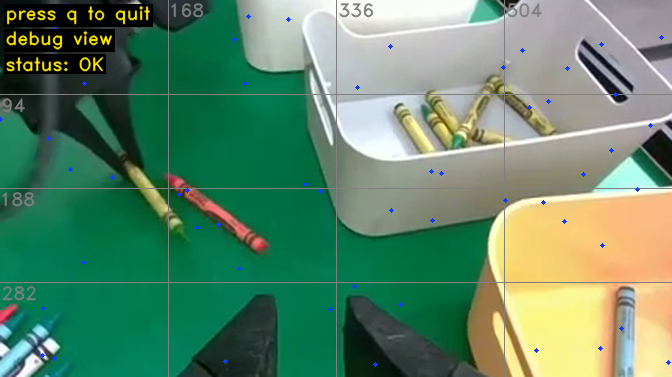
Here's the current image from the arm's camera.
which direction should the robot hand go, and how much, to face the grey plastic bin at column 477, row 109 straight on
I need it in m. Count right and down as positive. (+0.141, -0.014)
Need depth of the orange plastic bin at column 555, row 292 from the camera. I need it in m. 0.293
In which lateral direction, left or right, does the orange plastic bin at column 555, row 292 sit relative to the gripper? right
